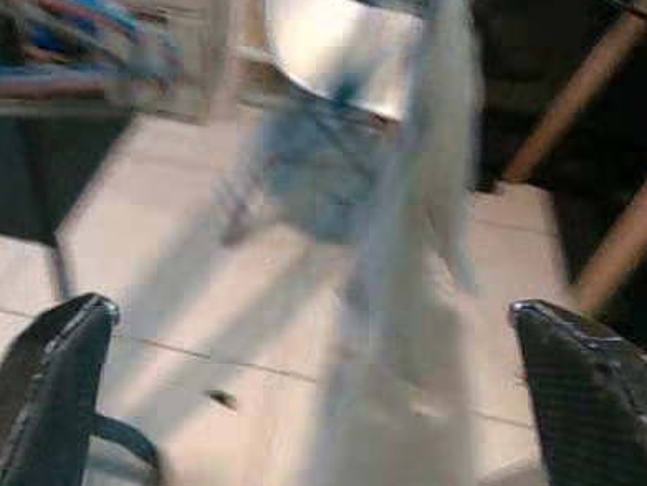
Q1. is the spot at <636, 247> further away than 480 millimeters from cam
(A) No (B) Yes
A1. B

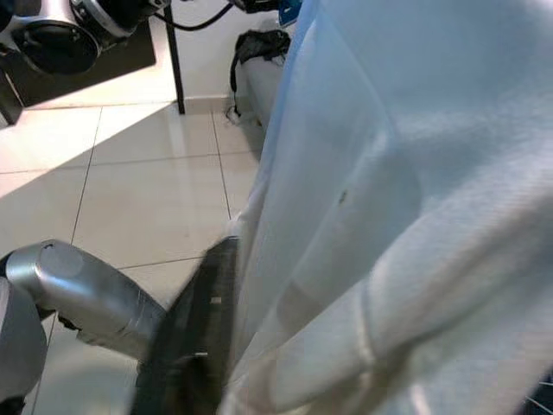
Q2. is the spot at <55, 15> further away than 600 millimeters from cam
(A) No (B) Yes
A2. A

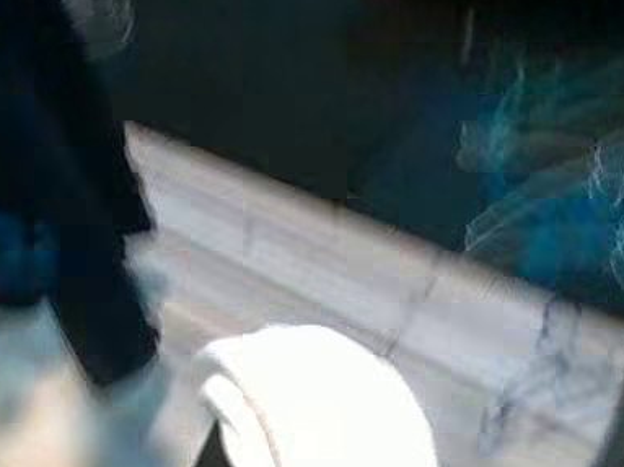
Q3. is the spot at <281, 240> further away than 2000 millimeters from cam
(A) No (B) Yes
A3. A

